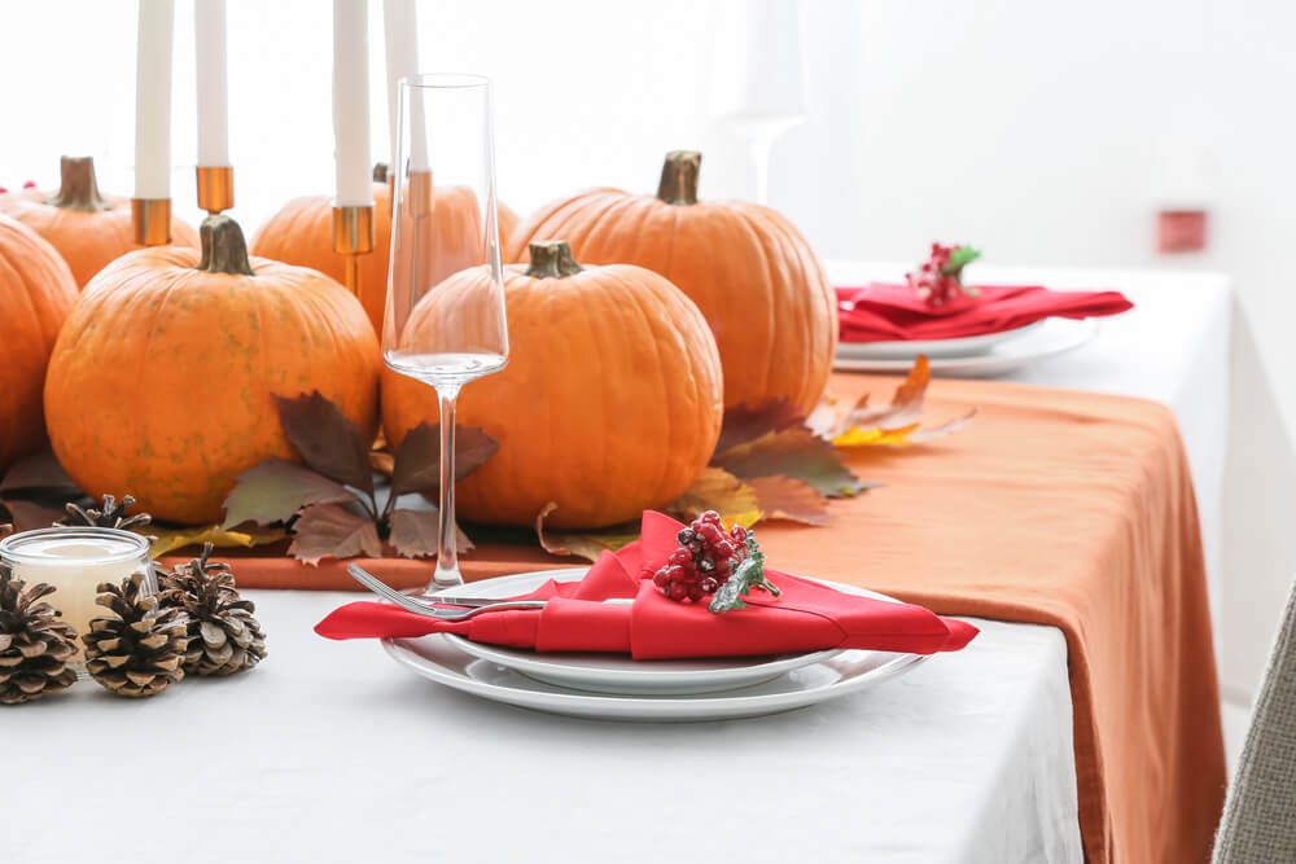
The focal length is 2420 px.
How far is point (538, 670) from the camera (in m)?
1.16
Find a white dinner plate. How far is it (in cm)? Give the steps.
Position in the image: (655, 709)
Edge pixels: (386, 650), (919, 662)
Size in the image = sqrt((919 - 386)**2 + (662 - 650)**2) = 533 px
True size ~ 25.5 cm
Depth = focal length * true size / size in the image = 2420 * 25.5 / 533 = 115.8 cm
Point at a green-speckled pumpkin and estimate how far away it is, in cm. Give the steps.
Position in the image: (198, 369)
Edge pixels: (51, 434), (357, 302)
Size in the image = sqrt((357 - 51)**2 + (434 - 302)**2) = 333 px
True size ~ 19.6 cm
Depth = focal length * true size / size in the image = 2420 * 19.6 / 333 = 142.4 cm
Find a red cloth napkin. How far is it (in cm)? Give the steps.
Position in the image: (673, 621)
Edge pixels: (315, 626), (973, 631)
Size in the image = sqrt((973 - 315)**2 + (631 - 626)**2) = 658 px
True size ~ 32.1 cm
Depth = focal length * true size / size in the image = 2420 * 32.1 / 658 = 118.1 cm
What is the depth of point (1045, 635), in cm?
129.1
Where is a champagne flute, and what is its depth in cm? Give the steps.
Position in the image: (445, 264)
Edge pixels: (445, 74), (445, 587)
Size in the image = 587 - 74 = 513 px
True size ~ 27.0 cm
Depth = focal length * true size / size in the image = 2420 * 27.0 / 513 = 127.4 cm
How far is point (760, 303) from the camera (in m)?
1.66
